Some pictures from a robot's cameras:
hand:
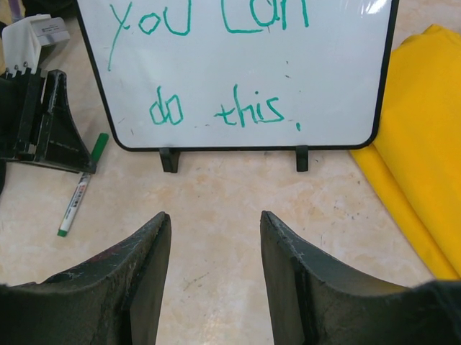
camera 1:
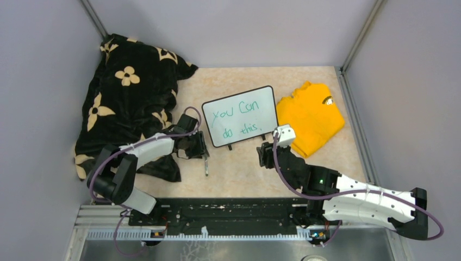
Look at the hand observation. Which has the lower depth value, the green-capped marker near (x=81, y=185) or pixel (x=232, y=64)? pixel (x=232, y=64)
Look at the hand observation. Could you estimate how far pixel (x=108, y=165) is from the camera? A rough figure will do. 40 cm
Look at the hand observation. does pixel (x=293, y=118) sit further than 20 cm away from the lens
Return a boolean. true
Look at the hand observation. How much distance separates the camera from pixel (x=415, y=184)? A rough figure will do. 31 cm
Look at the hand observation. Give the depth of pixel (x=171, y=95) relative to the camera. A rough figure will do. 34 cm
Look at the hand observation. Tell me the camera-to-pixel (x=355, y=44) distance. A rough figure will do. 28 cm
